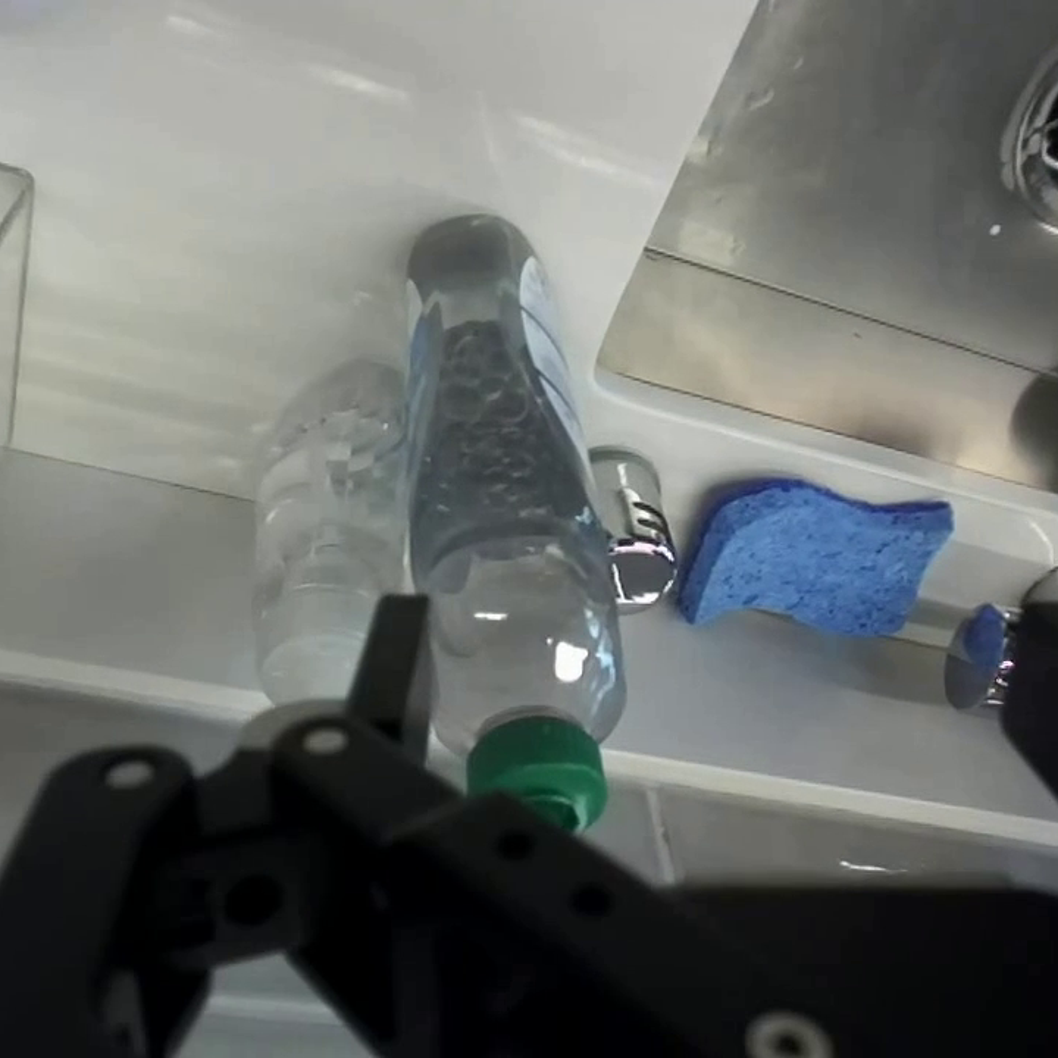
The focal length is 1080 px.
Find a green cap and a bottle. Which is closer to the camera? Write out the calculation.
Green cap: at (532, 758), depth: about 22.3 cm
Bottle: at (513, 578), depth: about 25.5 cm
Comparison: 22.3 < 25.5
Answer: green cap
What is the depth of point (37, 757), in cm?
33.6
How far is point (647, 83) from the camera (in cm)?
35.4
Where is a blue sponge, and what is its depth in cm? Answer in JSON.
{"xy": [813, 556], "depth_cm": 47.2}
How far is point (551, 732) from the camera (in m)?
0.230
